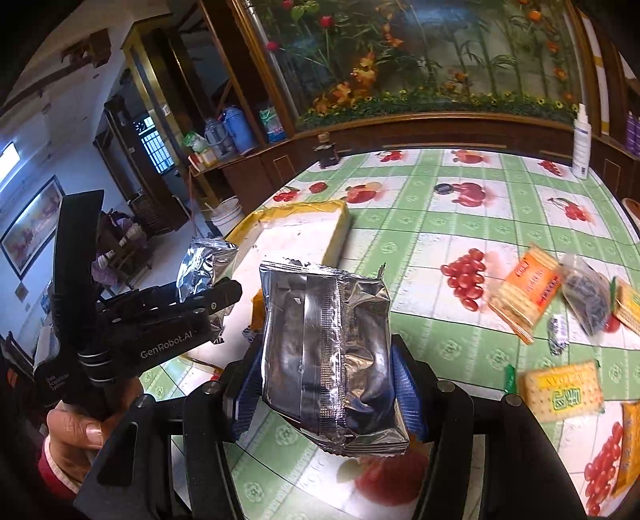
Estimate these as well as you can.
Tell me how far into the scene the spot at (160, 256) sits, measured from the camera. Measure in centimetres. 273.8 centimetres.
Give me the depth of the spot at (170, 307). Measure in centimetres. 12.9 centimetres.
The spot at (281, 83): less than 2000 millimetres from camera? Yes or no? Yes.
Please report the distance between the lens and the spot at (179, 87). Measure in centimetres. 137.8 centimetres.
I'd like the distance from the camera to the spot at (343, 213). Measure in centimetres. 34.5 centimetres.
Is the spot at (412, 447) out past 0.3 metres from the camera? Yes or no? No.
